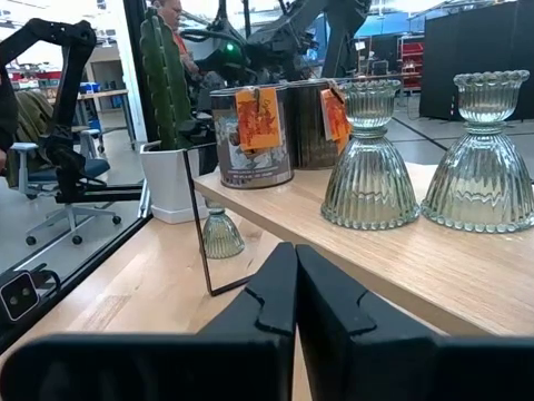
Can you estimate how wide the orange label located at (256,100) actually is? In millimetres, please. roughly 35 millimetres
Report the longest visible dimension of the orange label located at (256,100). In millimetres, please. roughly 52 millimetres
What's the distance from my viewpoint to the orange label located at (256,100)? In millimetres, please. roughly 313 millimetres
